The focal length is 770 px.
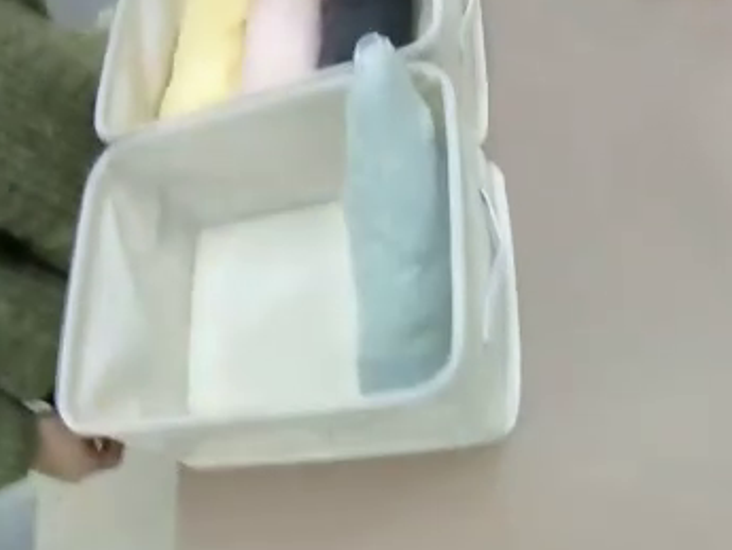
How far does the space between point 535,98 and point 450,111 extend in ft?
0.562

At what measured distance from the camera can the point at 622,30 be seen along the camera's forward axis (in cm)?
59.7

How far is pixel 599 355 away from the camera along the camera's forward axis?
0.507 m

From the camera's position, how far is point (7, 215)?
59.2cm

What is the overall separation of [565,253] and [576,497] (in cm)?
17.5

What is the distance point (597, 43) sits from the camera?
600mm

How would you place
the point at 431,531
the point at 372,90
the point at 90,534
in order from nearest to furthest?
1. the point at 372,90
2. the point at 431,531
3. the point at 90,534

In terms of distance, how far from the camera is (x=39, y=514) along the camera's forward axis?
172.6cm

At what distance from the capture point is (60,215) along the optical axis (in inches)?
24.94

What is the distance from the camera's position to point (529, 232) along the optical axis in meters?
0.560

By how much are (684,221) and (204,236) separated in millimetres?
393

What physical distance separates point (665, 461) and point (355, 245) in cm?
24.4

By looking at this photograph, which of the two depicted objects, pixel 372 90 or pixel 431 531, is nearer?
pixel 372 90

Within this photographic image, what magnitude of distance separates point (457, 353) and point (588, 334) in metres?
0.162

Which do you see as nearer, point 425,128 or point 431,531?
point 425,128

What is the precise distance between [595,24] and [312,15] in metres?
0.236

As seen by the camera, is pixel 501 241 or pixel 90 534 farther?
pixel 90 534

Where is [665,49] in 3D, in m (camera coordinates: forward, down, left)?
(0.577, -0.188, -0.236)

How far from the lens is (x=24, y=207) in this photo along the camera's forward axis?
60.1 centimetres

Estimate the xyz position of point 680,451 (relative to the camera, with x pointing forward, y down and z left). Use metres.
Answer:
(0.463, 0.113, -0.204)

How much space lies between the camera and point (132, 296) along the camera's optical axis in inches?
22.55

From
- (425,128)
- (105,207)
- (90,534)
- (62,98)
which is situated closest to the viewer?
(425,128)

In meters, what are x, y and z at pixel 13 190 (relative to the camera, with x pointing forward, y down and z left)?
(0.590, -0.075, 0.290)
